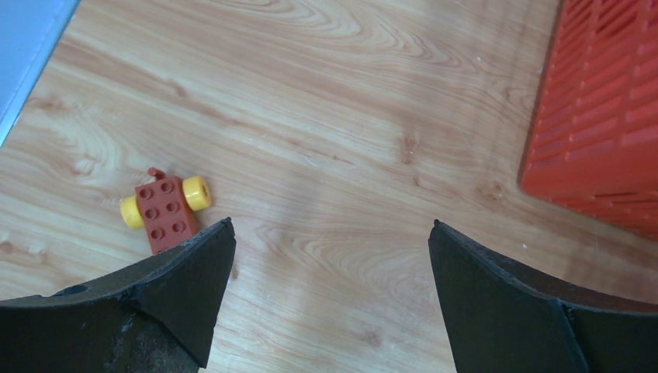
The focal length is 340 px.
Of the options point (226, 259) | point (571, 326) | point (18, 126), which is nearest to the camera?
point (571, 326)

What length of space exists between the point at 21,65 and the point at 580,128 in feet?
1.480

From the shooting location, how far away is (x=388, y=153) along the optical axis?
0.997 ft

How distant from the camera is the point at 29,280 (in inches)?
10.35

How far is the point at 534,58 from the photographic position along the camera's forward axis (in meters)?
0.331

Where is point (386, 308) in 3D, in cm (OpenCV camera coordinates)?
(4.3, 10.1, 28.5)

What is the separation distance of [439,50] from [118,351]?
337mm

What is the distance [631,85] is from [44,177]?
429 mm

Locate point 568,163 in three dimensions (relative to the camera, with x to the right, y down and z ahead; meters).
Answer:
(0.168, -0.019, 0.239)

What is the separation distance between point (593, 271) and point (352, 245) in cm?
22.6

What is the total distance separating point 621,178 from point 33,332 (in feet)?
0.849

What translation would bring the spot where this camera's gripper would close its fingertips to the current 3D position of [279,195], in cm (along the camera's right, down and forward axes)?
(-4.6, -1.3, 14.1)

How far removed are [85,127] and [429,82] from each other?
0.308 meters

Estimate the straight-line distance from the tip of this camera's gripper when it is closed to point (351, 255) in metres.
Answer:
0.145

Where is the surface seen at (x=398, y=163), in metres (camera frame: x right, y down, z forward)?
(0.057, -0.024, 0.303)

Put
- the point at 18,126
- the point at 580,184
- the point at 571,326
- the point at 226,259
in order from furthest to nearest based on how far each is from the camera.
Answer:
1. the point at 18,126
2. the point at 580,184
3. the point at 226,259
4. the point at 571,326

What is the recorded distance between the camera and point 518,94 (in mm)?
324

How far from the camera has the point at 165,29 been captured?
0.986 ft

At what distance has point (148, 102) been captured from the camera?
0.952ft

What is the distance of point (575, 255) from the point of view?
0.307 meters

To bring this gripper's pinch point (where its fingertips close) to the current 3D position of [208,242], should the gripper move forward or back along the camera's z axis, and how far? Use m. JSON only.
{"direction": "back", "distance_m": 0.032}

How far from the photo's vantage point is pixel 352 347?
0.914 ft

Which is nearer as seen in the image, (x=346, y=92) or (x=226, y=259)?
(x=226, y=259)

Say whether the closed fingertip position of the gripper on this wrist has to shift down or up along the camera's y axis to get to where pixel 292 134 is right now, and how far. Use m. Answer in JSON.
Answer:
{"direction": "up", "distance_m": 0.066}

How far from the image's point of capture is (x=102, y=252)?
0.887 ft

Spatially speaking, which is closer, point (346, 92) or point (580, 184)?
point (580, 184)

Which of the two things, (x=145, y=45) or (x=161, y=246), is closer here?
(x=161, y=246)
